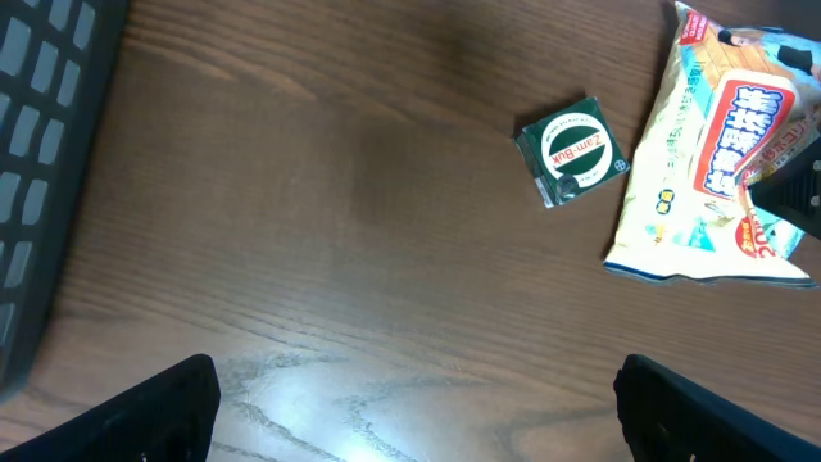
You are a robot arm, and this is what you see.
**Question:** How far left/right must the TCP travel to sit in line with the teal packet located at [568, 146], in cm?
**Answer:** 11.4 centimetres to the right

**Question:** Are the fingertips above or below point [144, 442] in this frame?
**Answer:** Above

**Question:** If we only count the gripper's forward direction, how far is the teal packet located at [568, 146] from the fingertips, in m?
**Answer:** Approximately 0.231 metres

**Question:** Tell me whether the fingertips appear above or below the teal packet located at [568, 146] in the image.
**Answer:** Below

